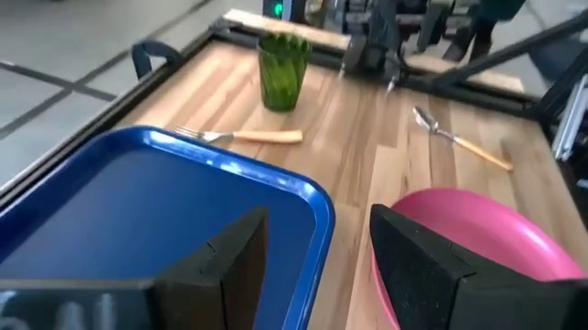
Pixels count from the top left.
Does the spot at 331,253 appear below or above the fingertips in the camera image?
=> The spot at 331,253 appears below the fingertips in the camera image.
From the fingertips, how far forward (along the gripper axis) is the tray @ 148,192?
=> 10.2 inches.
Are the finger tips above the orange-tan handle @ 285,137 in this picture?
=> No.
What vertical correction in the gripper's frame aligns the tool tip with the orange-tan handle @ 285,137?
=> It's 2.4 inches down.
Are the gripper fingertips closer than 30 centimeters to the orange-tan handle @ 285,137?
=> no
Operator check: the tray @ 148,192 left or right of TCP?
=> That's left.
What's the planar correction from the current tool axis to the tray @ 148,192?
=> It's 8.1 inches left and 4.3 inches down.
